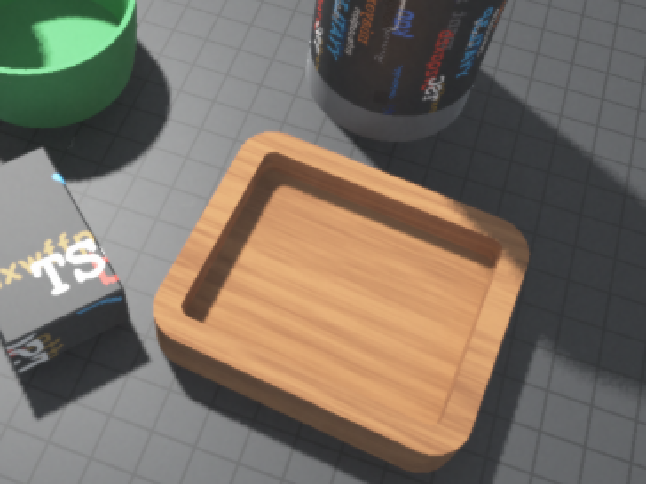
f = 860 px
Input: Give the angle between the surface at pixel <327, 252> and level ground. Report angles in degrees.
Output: 0 degrees
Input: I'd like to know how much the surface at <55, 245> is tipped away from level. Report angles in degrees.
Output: 0 degrees
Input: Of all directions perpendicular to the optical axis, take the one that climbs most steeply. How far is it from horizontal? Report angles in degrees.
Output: 30 degrees
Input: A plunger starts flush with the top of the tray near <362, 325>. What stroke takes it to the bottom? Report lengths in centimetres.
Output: 1.1 cm
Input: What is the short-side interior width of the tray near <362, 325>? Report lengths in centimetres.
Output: 6.5 cm
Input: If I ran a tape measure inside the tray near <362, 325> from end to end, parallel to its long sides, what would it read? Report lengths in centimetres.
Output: 8.1 cm
